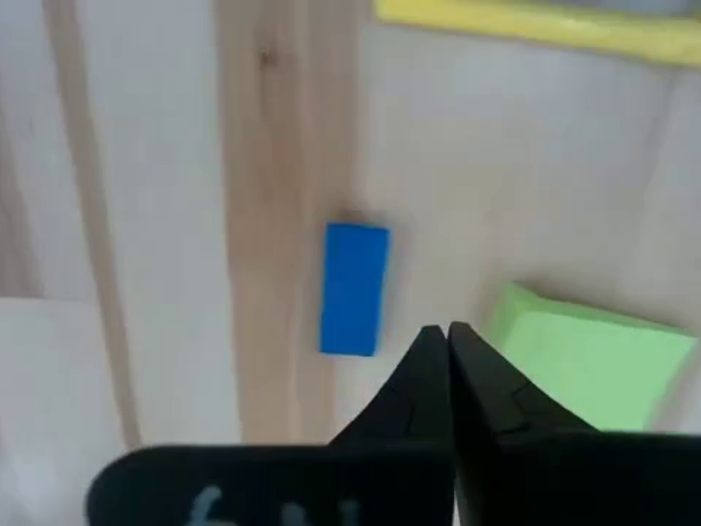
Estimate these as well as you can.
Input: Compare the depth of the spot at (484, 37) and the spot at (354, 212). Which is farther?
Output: The spot at (354, 212).
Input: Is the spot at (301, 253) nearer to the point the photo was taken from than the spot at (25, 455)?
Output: Yes.
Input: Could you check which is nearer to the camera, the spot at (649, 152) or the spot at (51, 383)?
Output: The spot at (649, 152).
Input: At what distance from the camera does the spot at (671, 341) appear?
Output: Roughly 16.2 cm.
